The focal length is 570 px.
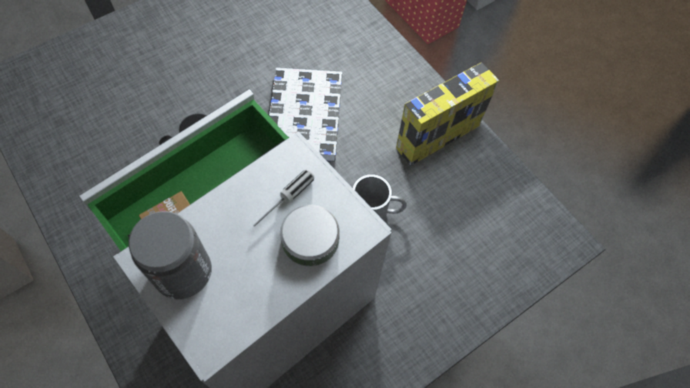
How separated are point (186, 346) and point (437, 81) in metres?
0.910

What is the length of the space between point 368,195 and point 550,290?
42.4cm

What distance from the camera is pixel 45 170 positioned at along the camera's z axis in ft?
4.119

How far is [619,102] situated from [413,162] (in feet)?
4.482

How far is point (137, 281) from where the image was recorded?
80.1 cm

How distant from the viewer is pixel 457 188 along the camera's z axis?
1.262 m

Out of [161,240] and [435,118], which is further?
[435,118]

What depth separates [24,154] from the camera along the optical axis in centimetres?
127.3

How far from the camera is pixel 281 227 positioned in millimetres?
808

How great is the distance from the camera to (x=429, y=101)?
1.157 metres

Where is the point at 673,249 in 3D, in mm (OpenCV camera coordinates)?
(1136, 190, 1963)

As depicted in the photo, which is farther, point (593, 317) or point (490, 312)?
point (593, 317)

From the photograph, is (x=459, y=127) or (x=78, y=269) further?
(x=459, y=127)

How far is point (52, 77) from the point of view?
137.1cm

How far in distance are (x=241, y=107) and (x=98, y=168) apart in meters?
0.483

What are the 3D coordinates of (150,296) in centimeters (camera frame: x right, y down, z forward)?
(-27.1, 14.2, 79.2)

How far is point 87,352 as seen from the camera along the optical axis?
5.756 feet
